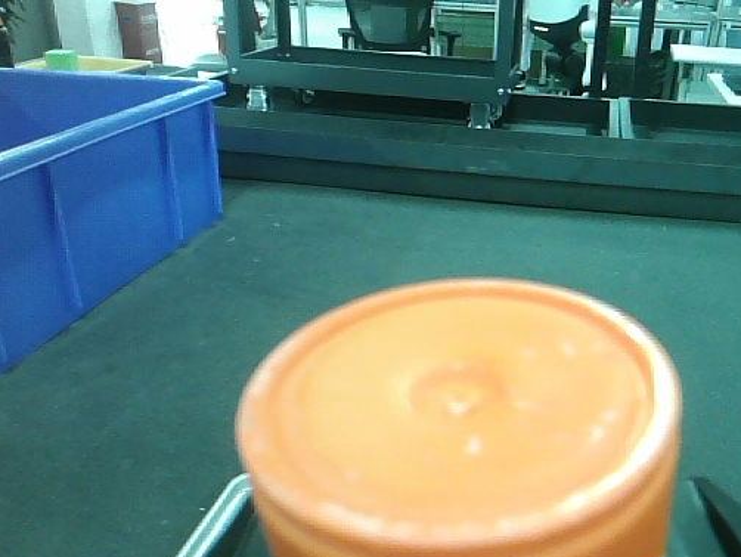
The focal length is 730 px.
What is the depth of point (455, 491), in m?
0.068
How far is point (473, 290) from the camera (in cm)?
9.9
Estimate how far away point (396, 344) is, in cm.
8.8
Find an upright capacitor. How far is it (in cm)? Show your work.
Pixel: (458, 429)
Opposite edges: (254, 494), (672, 494)
Size in the image = 672 − 254 = 418 px
True size ≈ 4.2 cm
Distance from the camera = focal length × true size / size in the image = 730 × 4.2 / 418 = 7.3 cm
